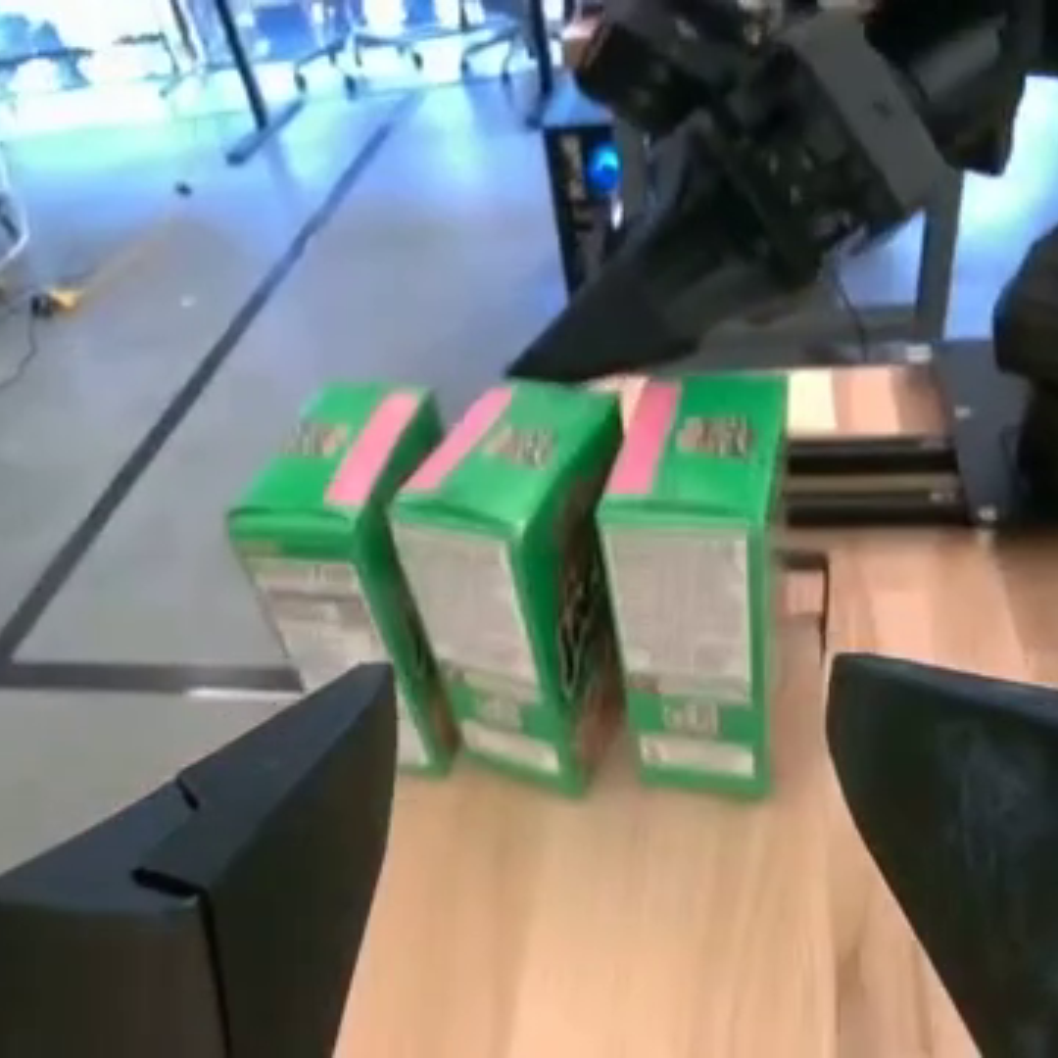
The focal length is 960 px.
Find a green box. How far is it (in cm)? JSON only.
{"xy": [495, 504], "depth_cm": 25.7}
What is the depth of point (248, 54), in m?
4.582
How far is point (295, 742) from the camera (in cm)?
8.3
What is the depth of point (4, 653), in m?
1.970
